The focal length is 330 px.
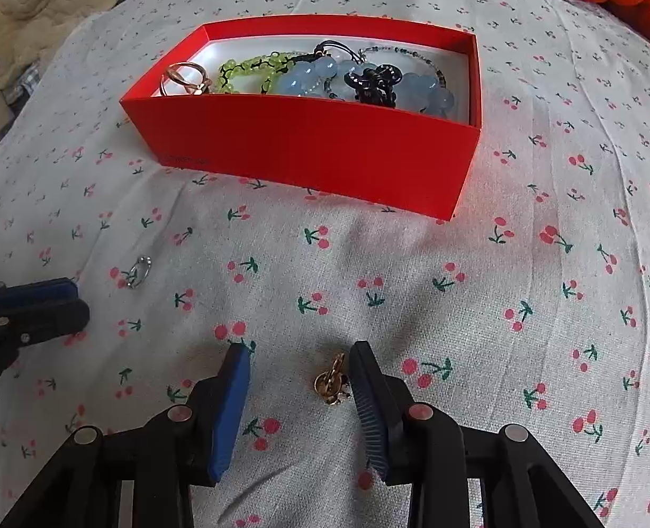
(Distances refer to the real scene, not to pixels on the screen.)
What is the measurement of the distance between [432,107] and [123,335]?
0.567 feet

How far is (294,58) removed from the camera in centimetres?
14.8

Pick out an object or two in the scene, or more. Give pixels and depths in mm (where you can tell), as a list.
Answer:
- red box [314,150]: 134 mm
- gold charm [330,381]: 113 mm
- silver beaded ring [138,272]

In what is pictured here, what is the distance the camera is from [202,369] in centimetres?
11.7

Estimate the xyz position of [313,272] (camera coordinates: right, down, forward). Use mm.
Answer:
(-5, 4, 135)

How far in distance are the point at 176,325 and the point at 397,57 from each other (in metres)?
0.17

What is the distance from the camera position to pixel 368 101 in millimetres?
129

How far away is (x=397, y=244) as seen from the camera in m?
0.14

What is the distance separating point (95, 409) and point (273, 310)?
9.5 centimetres

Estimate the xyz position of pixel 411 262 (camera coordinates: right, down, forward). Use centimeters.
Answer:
(3.5, -0.1, 13.1)

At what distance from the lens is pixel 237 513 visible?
8.7 centimetres

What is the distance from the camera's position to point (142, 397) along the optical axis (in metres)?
0.11

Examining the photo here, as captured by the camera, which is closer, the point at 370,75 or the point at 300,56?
the point at 370,75

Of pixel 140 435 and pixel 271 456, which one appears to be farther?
pixel 271 456

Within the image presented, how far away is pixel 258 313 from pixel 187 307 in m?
0.03

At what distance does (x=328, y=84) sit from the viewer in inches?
5.57

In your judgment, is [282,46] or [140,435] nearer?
[140,435]

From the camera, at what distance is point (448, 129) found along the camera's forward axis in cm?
10.1
